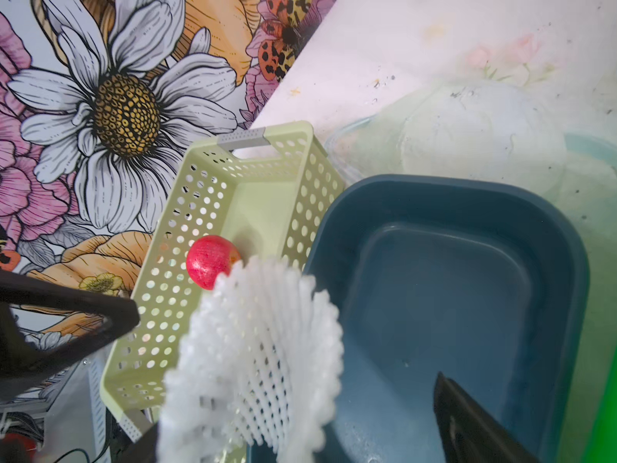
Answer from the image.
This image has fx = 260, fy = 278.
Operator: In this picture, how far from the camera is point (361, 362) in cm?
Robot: 22.2
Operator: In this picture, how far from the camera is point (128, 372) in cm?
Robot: 31.1
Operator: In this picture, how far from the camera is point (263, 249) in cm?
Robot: 33.3
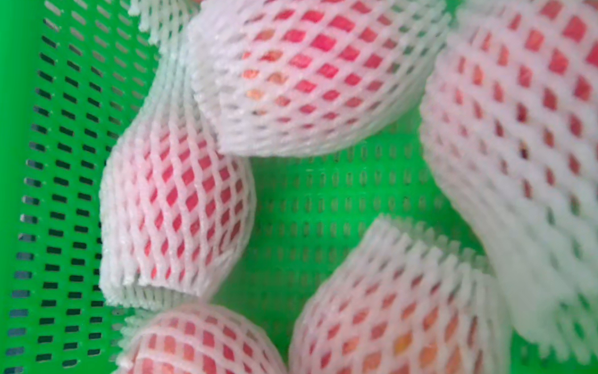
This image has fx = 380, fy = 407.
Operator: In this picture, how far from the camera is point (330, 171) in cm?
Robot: 19.8
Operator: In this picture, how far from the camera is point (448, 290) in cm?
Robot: 12.2
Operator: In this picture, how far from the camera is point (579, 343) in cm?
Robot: 11.2
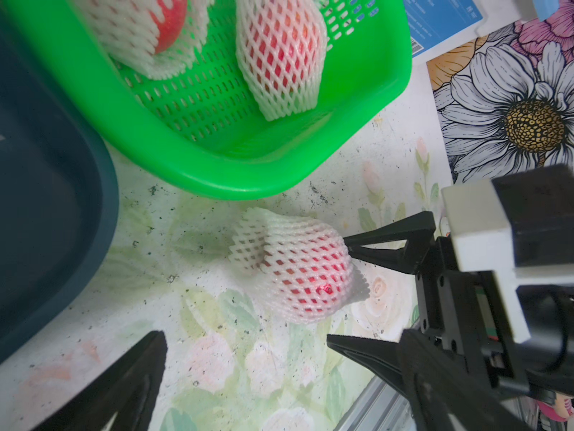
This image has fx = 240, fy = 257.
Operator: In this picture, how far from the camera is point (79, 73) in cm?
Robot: 6.8
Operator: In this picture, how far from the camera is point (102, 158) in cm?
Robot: 9.4
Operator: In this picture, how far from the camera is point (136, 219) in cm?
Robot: 15.6
